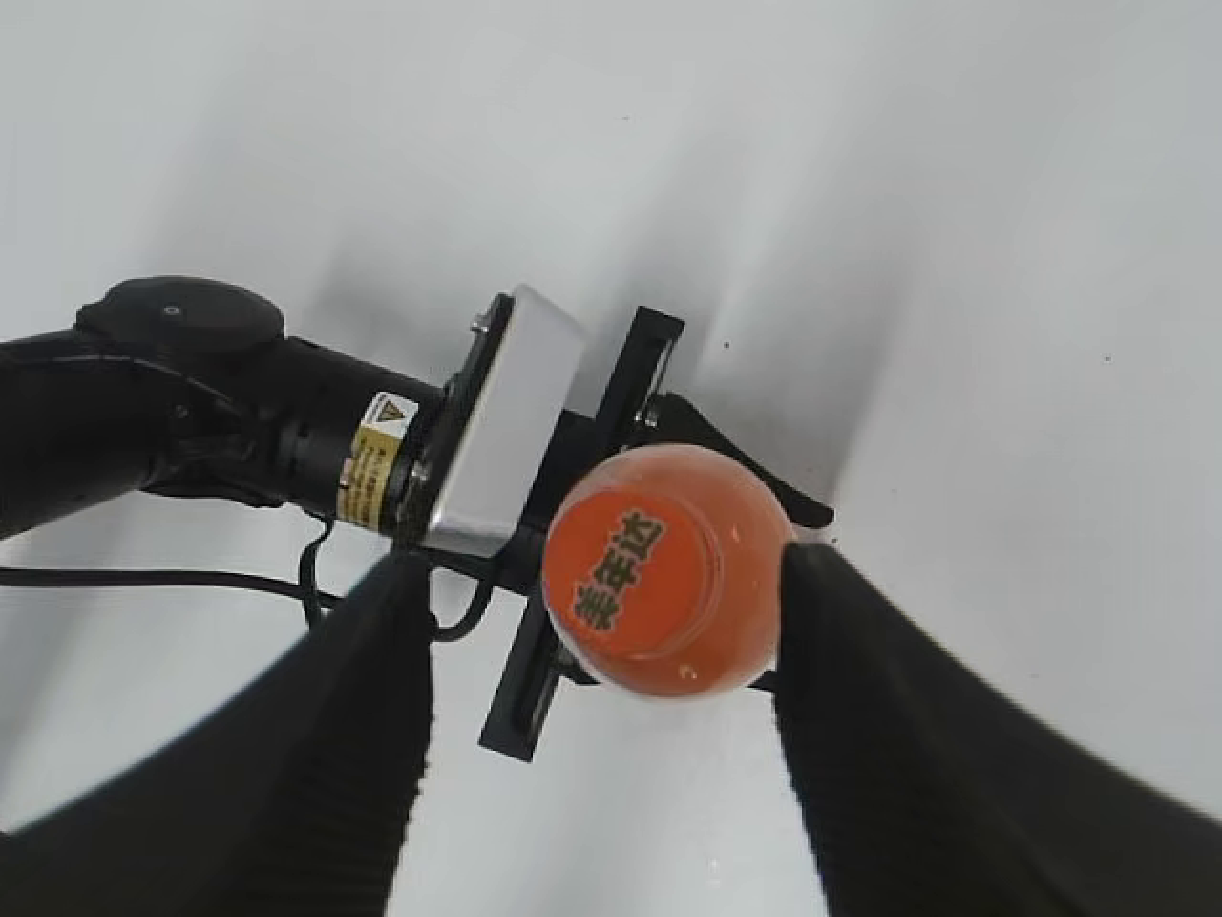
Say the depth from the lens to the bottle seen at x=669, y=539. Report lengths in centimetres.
16.5cm

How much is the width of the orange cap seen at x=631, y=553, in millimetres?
30mm

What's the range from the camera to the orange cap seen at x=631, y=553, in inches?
6.5in

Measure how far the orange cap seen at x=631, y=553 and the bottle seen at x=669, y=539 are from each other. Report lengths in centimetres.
0.7cm

